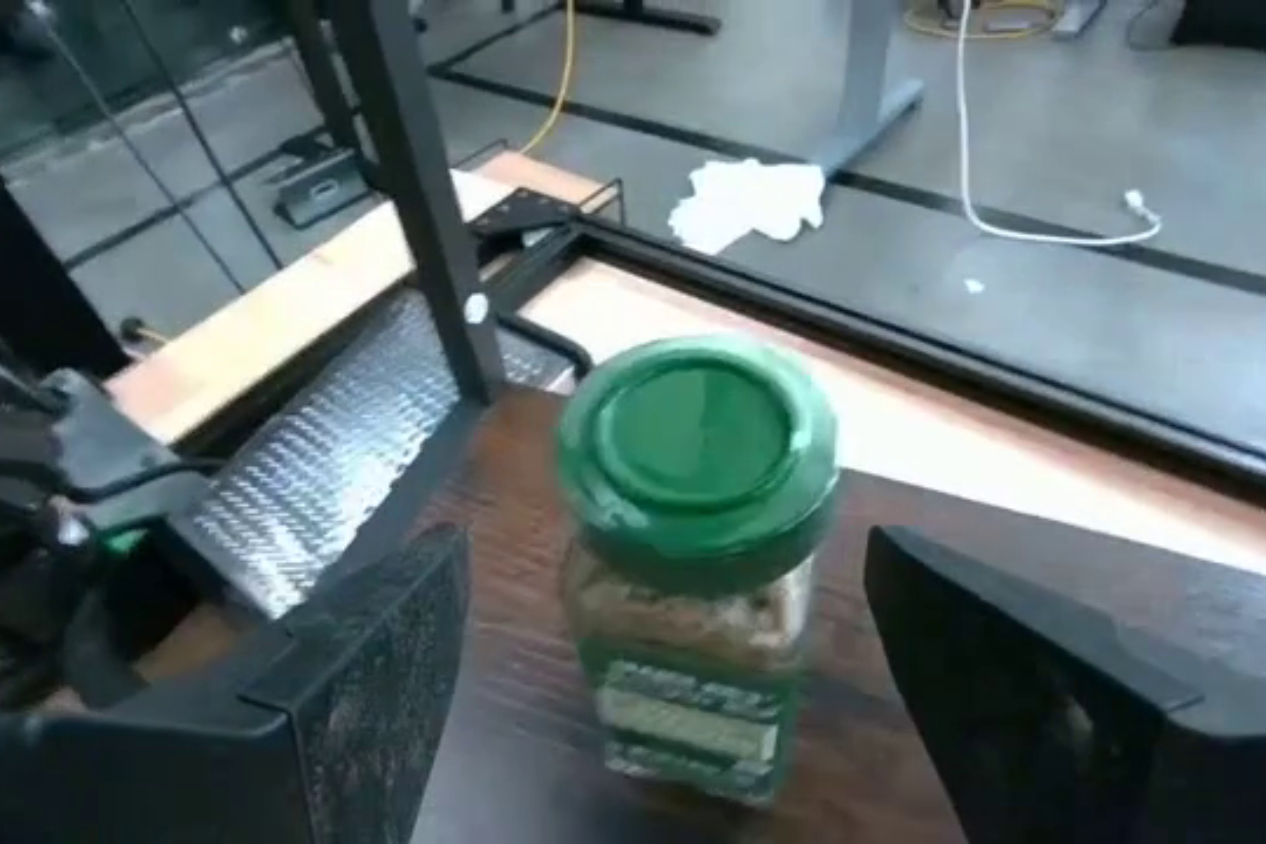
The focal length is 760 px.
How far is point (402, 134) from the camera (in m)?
0.205
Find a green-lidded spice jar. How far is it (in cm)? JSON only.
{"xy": [692, 563], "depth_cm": 10.7}
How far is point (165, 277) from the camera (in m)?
2.198
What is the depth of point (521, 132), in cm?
239.6
